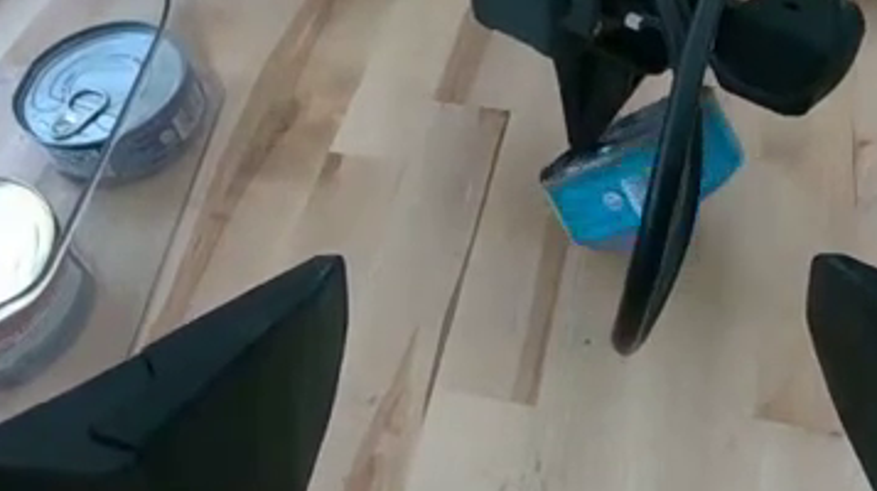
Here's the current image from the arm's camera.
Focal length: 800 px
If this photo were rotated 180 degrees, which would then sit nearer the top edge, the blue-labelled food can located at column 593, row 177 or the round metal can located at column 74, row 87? the blue-labelled food can
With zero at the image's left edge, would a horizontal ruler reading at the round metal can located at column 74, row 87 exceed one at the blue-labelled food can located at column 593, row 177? no
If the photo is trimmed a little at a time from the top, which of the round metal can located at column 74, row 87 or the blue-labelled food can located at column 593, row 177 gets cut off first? the round metal can
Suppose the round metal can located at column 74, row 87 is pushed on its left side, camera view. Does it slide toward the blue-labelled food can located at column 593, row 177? yes
